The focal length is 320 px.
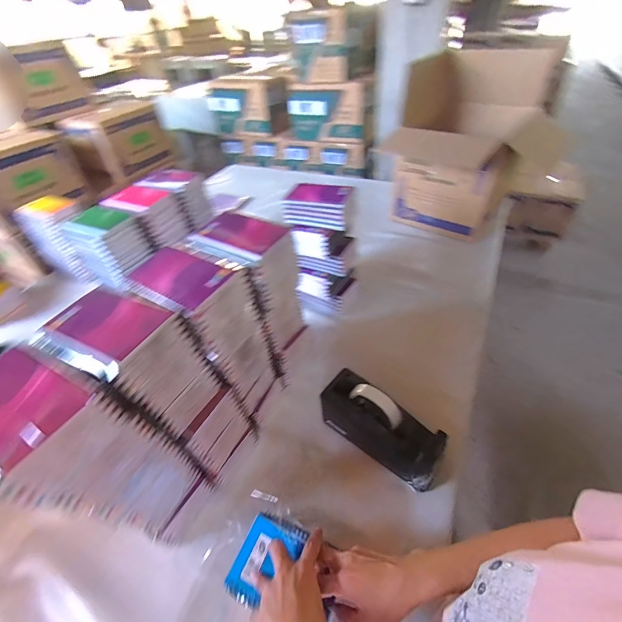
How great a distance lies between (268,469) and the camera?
0.541m

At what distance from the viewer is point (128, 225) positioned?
2.161 ft

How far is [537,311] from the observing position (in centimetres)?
173.6

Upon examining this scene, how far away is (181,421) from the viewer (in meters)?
0.420

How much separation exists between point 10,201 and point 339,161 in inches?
61.20

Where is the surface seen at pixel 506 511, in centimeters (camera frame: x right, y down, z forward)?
(68.9, 70.5, 113.0)

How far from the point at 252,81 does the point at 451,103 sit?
1.248 meters

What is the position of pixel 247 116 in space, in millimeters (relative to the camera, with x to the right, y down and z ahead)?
(-385, -1169, 1933)

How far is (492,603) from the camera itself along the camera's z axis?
9.10 inches

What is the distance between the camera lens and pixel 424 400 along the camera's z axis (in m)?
0.617

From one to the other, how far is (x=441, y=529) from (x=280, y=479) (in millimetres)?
251

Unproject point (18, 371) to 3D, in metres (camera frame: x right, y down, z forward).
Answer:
(-0.284, 0.059, 0.311)

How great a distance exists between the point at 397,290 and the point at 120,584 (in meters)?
0.757

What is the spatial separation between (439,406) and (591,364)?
1257 mm

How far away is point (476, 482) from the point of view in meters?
1.193

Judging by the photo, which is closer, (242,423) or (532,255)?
(242,423)

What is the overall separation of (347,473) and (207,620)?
0.871 feet

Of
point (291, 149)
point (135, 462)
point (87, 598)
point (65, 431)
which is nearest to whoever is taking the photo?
point (65, 431)

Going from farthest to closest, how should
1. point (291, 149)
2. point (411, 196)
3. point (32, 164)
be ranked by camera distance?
point (291, 149), point (32, 164), point (411, 196)

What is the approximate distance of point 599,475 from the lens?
1.158 meters

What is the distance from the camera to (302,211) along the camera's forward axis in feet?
2.138

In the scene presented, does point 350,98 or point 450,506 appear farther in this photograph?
point 350,98

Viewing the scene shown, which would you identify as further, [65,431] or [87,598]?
[87,598]
